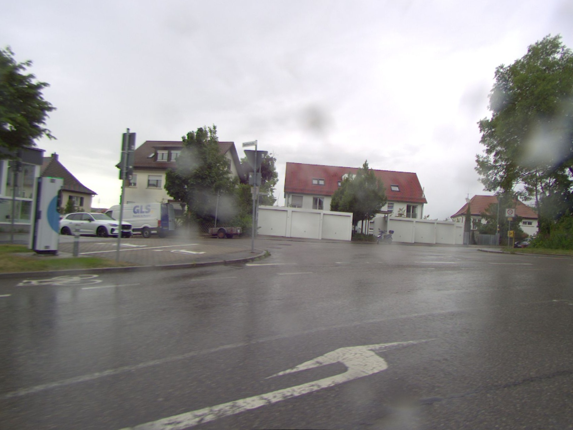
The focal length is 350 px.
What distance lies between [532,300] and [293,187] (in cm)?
4422

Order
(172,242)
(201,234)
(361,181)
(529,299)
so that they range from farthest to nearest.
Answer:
(361,181) → (201,234) → (172,242) → (529,299)

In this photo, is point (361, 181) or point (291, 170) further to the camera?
point (291, 170)

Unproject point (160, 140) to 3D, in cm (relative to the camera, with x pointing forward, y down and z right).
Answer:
(4318, -865, -1524)

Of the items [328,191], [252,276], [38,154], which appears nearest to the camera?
[252,276]

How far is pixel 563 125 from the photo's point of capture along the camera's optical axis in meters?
18.0

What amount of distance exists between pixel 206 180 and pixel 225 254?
16.2 m

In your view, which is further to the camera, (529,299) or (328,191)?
(328,191)

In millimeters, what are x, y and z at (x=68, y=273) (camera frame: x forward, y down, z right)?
(7227, 1144, -4403)

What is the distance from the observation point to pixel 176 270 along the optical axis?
8.08 meters

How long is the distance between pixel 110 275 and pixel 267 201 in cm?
2610

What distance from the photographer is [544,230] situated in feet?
85.1

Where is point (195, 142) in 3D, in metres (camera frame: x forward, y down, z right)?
(26.28, -5.16, -6.73)

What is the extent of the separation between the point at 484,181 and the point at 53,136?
2473cm

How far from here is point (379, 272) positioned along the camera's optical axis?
8728 millimetres

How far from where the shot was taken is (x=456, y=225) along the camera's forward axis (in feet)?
138

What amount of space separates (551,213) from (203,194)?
28541 millimetres

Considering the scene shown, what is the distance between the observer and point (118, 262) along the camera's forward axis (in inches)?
317

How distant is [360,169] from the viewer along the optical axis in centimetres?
3509

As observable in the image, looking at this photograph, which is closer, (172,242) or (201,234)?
(172,242)

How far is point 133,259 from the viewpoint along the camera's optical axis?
8395mm

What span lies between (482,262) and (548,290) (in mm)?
4694

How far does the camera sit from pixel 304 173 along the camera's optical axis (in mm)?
52640
